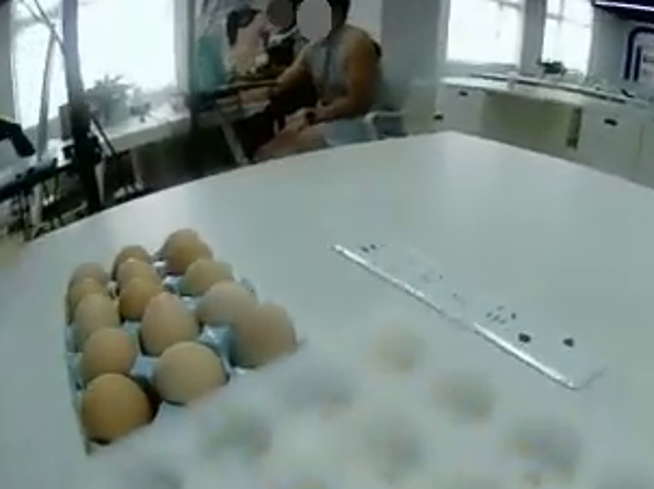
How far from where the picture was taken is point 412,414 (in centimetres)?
21.1

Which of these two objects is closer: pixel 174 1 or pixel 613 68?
pixel 174 1

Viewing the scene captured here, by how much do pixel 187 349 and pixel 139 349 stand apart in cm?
5.4

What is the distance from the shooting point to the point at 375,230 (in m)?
0.51

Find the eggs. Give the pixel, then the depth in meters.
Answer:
(172, 332), 0.272 meters

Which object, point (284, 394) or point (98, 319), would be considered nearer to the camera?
point (284, 394)

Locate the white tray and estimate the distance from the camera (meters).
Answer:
(462,483), 0.170 meters

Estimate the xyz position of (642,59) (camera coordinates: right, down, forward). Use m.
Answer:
(4.711, -3.367, 5.709)

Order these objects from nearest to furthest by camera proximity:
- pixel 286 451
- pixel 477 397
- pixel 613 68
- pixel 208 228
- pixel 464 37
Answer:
1. pixel 286 451
2. pixel 477 397
3. pixel 208 228
4. pixel 464 37
5. pixel 613 68

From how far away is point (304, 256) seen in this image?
46.3 cm

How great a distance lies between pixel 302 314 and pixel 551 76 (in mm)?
6102

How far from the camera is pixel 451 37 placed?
515.1 cm

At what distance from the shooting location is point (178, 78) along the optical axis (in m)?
4.30

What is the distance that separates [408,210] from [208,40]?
5.125ft

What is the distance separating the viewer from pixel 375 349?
260mm

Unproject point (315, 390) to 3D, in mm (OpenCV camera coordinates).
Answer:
(-8, 76, 232)

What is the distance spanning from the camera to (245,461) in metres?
0.19

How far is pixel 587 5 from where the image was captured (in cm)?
585.0

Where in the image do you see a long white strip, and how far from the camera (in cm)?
(462, 316), 33.2 cm

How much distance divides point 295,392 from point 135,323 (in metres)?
0.14
